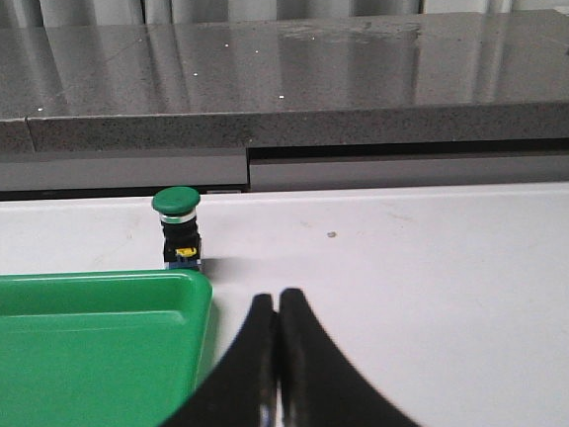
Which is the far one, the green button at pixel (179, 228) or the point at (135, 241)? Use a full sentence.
Comparing how far the green button at pixel (179, 228) and the point at (135, 241) are from the camera, the farther is the point at (135, 241).
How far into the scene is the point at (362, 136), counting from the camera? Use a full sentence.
Looking through the camera, the point at (362, 136) is about 51.7 centimeters away.
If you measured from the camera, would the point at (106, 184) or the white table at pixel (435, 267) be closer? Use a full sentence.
Of the white table at pixel (435, 267) and the point at (106, 184), the one nearer the lens is the white table at pixel (435, 267).
